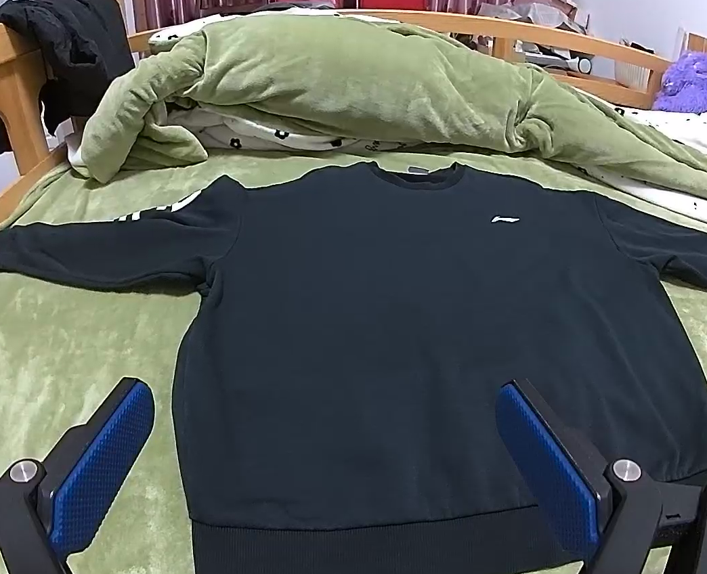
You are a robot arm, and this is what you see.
Check if the point at (59,379) is closer to camera than the point at (166,92). Yep
what is the distance from camera to the point at (208,210) minus the distance to the point at (66,281)
A rough figure will do. Tell me briefly. Approximately 4 inches.
Who's farther from the camera here, the point at (32,225) or the point at (17,455)? Tell me briefly. The point at (32,225).
Checking: how far is the point at (447,247) from my camera right now? A rough figure will do. Answer in a sentence. Its depth is about 21 inches.
what's the real distance the point at (59,379) to the point at (32,225)
A rough figure will do. Tell me briefly. Around 14 inches, point to point.
